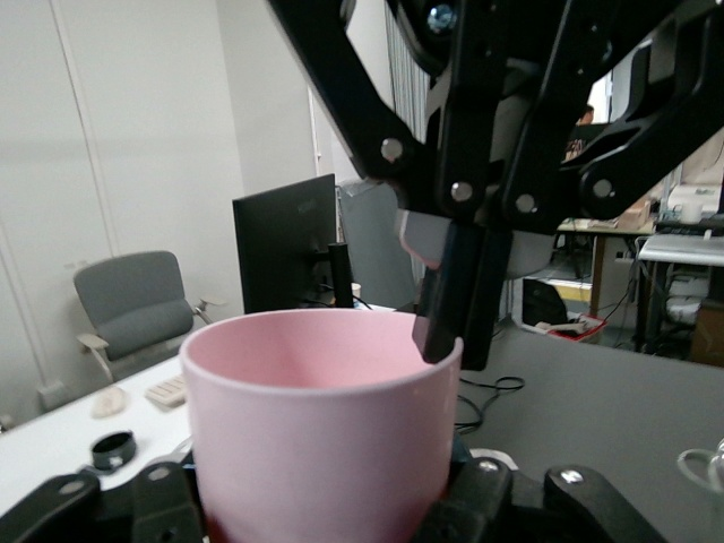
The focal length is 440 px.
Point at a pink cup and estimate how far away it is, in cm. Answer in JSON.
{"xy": [322, 419], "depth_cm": 8.1}
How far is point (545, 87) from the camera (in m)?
0.111
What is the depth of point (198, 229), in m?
2.430
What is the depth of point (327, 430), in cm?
8.2
